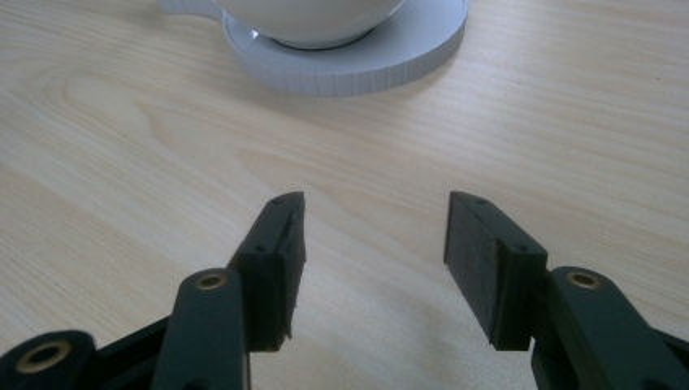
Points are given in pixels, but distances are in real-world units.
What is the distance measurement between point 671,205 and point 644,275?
0.134 ft

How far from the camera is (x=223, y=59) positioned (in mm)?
243

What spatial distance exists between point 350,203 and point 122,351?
115 mm

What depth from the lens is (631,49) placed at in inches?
8.51

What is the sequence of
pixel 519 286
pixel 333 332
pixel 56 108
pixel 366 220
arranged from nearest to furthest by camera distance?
pixel 519 286
pixel 333 332
pixel 366 220
pixel 56 108

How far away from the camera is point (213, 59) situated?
0.800 ft

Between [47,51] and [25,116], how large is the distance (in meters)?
0.078

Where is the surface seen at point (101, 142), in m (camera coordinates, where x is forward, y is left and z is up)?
(0.202, 0.139, 0.030)

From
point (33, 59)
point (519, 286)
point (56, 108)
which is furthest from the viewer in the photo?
point (33, 59)

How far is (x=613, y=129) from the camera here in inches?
7.11

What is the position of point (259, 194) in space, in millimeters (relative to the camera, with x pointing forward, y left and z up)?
(172, 41, 0)

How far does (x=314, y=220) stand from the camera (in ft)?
0.530

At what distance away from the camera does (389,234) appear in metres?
0.154

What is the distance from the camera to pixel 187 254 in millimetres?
155

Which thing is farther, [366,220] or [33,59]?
[33,59]

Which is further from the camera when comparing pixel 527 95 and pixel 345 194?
pixel 527 95

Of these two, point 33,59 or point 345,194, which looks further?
point 33,59

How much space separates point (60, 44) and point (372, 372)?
32.4 centimetres

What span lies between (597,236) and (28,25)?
16.69 inches

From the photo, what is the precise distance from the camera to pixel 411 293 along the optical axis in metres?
0.139

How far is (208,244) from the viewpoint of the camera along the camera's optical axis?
0.517 ft

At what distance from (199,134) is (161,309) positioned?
0.329 feet

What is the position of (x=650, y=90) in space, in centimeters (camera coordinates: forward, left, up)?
(19.5, -17.1, 5.8)
